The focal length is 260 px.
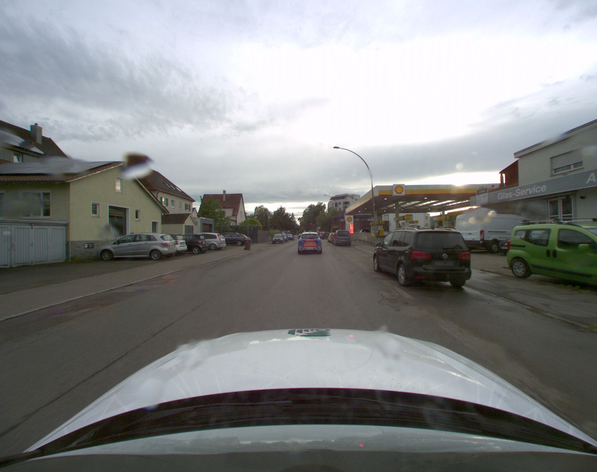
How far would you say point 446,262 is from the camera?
6574mm

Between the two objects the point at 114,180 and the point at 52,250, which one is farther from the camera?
the point at 114,180

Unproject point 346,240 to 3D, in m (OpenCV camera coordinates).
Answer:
(5.17, 0.49, 27.85)

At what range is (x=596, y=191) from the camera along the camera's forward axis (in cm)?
1425

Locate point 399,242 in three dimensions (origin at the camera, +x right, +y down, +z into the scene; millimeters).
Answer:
(3004, 204, 7577)

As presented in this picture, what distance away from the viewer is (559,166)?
16.5 metres

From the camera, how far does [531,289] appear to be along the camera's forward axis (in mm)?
6410

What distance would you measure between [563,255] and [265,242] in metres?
36.3

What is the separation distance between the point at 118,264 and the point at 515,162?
2851cm

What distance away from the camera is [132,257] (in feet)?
50.8

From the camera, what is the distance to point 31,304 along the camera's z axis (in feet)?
21.3

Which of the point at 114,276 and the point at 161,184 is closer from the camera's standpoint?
the point at 114,276

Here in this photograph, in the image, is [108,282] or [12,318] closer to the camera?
[12,318]

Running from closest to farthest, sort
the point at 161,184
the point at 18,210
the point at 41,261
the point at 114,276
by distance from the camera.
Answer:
the point at 114,276 → the point at 41,261 → the point at 18,210 → the point at 161,184

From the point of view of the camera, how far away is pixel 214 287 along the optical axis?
7.88 metres

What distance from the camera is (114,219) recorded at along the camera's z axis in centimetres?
2298

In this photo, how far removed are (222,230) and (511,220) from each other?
125 ft

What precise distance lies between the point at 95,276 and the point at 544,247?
15.1 meters

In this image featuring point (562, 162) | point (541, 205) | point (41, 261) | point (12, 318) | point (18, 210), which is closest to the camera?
point (12, 318)

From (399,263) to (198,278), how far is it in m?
7.00

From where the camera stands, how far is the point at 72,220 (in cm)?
1471

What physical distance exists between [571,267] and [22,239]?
2064 centimetres

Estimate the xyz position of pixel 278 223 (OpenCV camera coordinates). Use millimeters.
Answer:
(-5362, -3472, 71364)
